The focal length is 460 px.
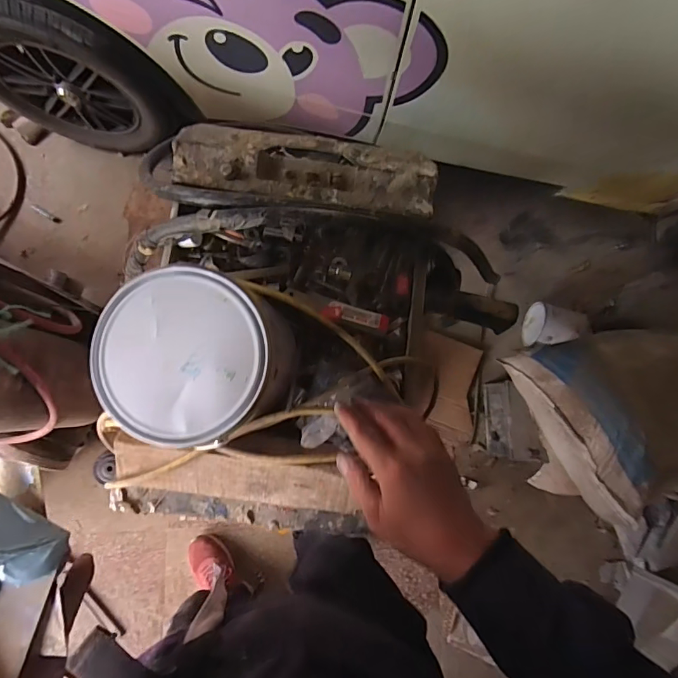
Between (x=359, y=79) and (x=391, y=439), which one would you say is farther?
(x=359, y=79)

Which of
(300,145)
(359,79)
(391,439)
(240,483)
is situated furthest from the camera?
(359,79)

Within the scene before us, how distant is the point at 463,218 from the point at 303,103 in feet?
2.328

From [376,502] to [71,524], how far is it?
1198mm

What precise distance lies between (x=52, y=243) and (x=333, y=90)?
0.963 metres

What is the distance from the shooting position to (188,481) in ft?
1.616

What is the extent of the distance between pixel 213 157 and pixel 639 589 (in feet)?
4.293

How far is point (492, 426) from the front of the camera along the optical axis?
1.372 m

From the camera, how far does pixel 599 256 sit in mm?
1533

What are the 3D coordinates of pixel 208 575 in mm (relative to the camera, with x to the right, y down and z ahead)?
(-360, 652, 1262)

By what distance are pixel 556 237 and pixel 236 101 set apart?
110.8 cm

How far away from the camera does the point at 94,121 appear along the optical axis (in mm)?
1308

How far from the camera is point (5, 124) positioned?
1396 mm

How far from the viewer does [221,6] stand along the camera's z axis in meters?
0.857

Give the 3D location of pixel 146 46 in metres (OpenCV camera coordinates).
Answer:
(-0.404, -0.612, 0.956)

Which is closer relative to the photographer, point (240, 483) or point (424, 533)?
point (424, 533)

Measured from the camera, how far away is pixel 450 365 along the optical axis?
141.0 cm

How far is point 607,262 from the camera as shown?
59.59 inches

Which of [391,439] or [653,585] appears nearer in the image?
[391,439]

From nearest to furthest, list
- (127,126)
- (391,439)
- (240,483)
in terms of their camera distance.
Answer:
(391,439), (240,483), (127,126)

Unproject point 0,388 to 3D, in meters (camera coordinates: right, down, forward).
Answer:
(-0.561, 0.081, 0.757)

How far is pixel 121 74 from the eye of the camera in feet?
3.648

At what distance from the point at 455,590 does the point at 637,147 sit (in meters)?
1.172
